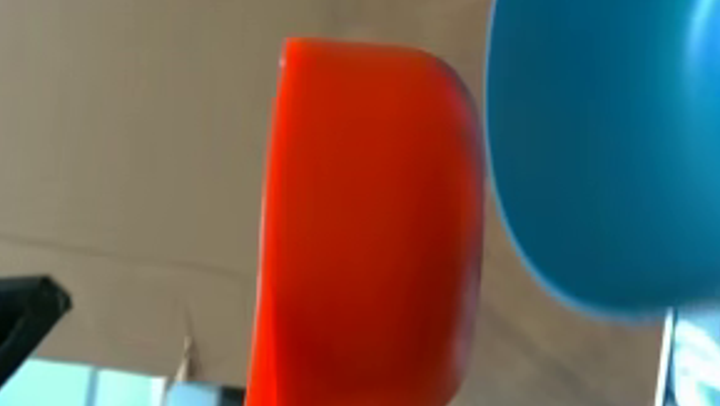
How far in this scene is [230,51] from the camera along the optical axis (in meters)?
0.97

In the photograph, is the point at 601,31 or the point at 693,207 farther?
the point at 601,31

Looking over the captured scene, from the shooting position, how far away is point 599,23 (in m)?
0.28

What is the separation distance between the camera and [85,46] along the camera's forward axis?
36.23 inches

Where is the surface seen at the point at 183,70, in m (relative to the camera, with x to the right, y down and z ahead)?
(-0.214, -0.159, 0.959)

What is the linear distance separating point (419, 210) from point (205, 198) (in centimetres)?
91.8

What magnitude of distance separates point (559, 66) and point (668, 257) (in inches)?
3.04

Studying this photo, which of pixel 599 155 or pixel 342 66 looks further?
pixel 599 155

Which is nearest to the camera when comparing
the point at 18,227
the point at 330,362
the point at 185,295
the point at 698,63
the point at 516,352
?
the point at 330,362

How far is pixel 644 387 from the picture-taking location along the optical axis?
1.110ft

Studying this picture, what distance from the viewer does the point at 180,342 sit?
1.04m

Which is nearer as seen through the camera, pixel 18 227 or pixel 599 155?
pixel 599 155

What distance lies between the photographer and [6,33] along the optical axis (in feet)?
2.92

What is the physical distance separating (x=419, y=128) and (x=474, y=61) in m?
0.46

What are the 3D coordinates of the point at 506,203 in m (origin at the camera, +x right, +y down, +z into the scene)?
(0.044, 0.000, 0.252)

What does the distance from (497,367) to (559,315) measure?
0.218ft

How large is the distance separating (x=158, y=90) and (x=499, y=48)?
2.439 feet

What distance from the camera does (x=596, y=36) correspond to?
277mm

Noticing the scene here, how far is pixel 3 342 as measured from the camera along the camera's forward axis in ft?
0.98

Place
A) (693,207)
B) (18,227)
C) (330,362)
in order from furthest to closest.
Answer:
(18,227) > (693,207) > (330,362)

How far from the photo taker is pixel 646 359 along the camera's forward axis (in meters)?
0.34

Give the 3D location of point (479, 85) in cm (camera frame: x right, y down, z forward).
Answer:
(7.5, -7.6, 53.7)

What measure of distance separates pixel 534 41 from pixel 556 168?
0.04 meters
